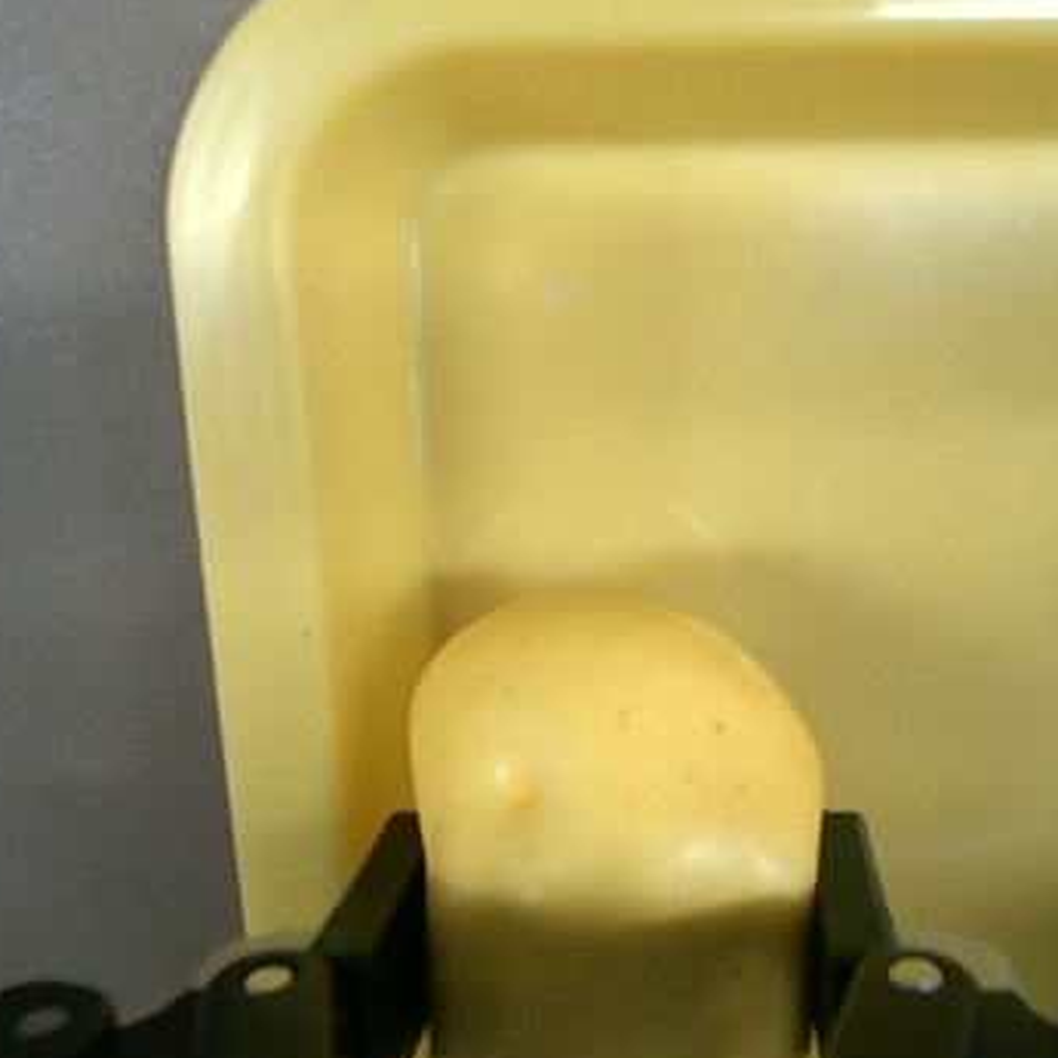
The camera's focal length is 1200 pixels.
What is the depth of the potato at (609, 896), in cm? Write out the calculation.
True span ≈ 4.2 cm
Endpoints: (429, 896), (813, 896)
Span in the image = 813 − 429 = 384 px
Depth = focal length × true span / span in the image = 1200 × 4.2 / 384 = 13.1 cm
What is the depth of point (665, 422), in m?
0.187
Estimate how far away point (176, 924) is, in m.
0.195
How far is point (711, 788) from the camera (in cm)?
12.9
